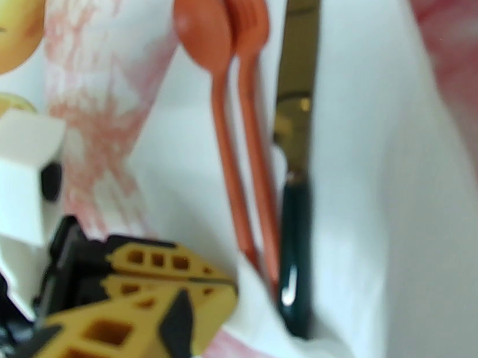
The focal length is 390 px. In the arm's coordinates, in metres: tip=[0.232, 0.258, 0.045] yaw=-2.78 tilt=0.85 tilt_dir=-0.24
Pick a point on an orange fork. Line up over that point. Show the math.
Orange fork: pixel (243, 15)
Going straight down, the gripper lands at: (386, 262)
Offset right in the picture ≈ -0.064 m
Offset up in the picture ≈ 0.091 m
Picture right, in the arm's axes = (cos(yaw), sin(yaw)) = (cos(-2.78), sin(-2.78)) = (-0.935, -0.354)
Picture up, in the arm's axes = (-sin(yaw), cos(yaw)) = (0.354, -0.935)
Move = offset right × picture right + offset up × picture up = -0.064 × (-0.935, -0.354) + 0.091 × (0.354, -0.935) = (0.092, -0.062) m
Goal = tip + move = (0.232, 0.258) + (0.092, -0.062) = (0.324, 0.196) m
Length of the move = √(0.092² + (-0.062)²) = 0.111 m
Lined up already (within 0.02 m)? 0.111 ≥ 0.02, so no
